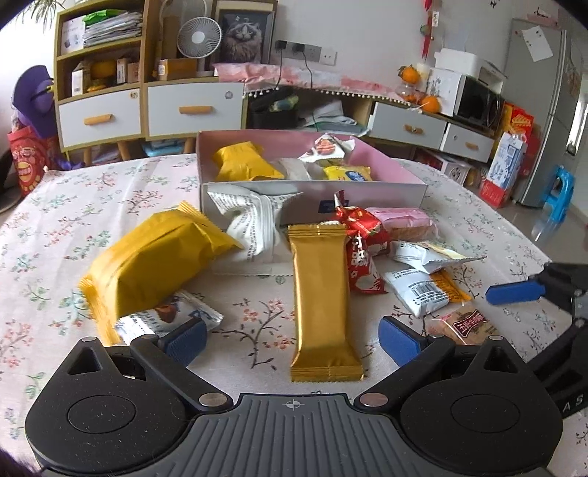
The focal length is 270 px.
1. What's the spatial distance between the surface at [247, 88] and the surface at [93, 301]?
About 96.6 cm apart.
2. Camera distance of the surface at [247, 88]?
86.7 cm.
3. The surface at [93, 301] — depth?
It's 14.1 cm away.
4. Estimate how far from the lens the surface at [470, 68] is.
Somewhere near 93.9 cm.
